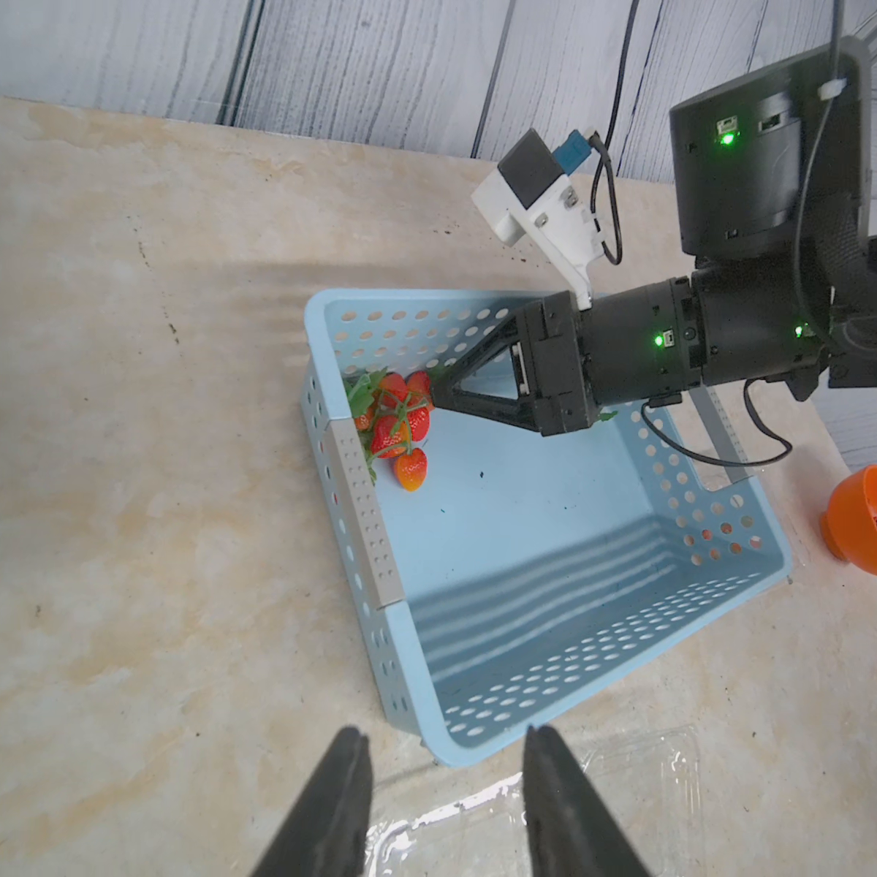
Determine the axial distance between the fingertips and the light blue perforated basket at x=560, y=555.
Roughly 8.5 in.
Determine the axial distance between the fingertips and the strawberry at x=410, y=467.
Roughly 7.8 in.
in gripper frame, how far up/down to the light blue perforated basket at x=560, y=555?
Move 5.0 in down.
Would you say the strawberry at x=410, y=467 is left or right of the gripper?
That's left.
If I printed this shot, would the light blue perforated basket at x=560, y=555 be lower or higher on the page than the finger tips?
In the shot, the light blue perforated basket at x=560, y=555 appears higher than the finger tips.
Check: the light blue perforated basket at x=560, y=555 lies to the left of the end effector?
no
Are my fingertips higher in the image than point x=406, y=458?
No.
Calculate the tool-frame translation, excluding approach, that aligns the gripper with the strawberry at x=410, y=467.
It's 0.4 in left and 2.0 in down in the gripper's frame.
